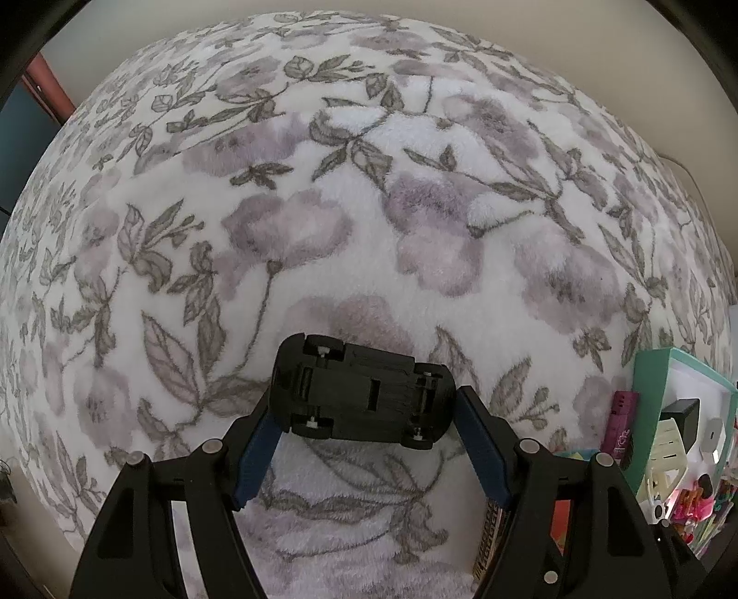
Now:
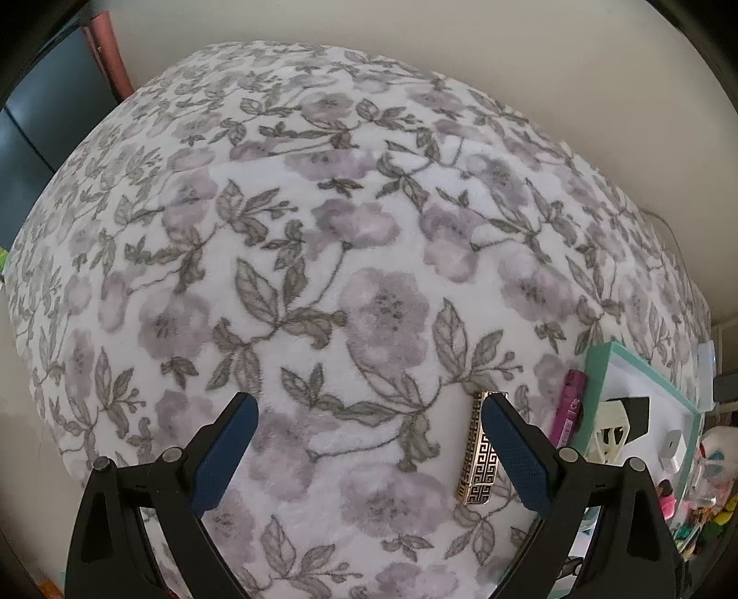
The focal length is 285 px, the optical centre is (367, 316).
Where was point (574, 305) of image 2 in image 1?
[620, 299]
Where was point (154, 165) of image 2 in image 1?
[69, 204]
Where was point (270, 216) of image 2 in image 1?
[171, 243]
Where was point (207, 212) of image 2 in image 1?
[110, 253]
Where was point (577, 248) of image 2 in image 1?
[609, 211]
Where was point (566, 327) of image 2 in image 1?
[611, 332]
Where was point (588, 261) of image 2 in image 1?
[624, 227]
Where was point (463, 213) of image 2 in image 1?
[450, 180]
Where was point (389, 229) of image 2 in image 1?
[336, 226]
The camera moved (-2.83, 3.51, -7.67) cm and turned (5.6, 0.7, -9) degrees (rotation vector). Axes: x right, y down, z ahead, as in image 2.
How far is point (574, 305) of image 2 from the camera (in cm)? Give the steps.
Same point in image 1: (620, 299)
Lens distortion: too large to triangulate
Depth by eye ~ 19.9 cm
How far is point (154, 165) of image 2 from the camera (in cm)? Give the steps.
Same point in image 1: (69, 204)
Lens distortion: too large to triangulate
Depth by eye ~ 22.8 cm
